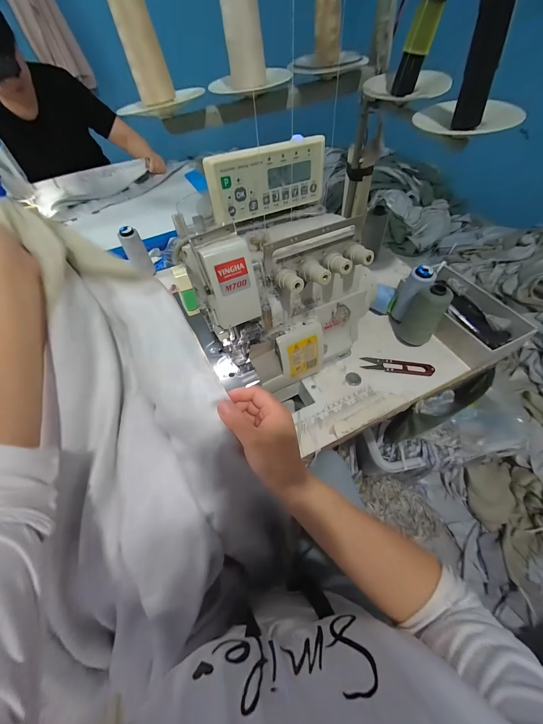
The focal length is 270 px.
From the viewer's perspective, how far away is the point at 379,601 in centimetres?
28.7

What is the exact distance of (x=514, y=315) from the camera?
454 millimetres

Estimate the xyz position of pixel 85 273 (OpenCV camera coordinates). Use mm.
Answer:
(-267, -127, 385)

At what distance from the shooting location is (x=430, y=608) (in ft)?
0.90

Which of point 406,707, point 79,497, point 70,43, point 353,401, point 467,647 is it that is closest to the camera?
point 406,707

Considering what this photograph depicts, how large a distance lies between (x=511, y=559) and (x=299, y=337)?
1.17m

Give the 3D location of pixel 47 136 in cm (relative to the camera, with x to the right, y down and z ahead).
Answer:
(-85.8, -86.6, 102.8)

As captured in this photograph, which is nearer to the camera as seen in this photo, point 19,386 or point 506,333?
point 19,386

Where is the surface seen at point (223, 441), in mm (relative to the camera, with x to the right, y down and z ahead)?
(-54, 90, 306)

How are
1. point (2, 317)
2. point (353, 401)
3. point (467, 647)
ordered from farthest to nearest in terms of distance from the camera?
point (353, 401)
point (2, 317)
point (467, 647)

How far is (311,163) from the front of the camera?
332mm

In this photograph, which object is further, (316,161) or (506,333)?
(506,333)

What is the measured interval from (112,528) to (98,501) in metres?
0.04

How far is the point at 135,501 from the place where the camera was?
32.9cm

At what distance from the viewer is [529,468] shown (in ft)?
3.19

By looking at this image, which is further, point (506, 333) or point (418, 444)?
point (418, 444)

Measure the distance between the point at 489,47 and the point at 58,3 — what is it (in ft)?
8.33

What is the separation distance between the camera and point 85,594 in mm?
302

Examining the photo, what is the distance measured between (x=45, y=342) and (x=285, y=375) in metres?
0.30

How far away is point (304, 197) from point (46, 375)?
0.39m

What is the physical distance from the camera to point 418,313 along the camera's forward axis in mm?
456

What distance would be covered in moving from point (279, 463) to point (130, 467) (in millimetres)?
202

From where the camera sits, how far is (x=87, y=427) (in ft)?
1.11
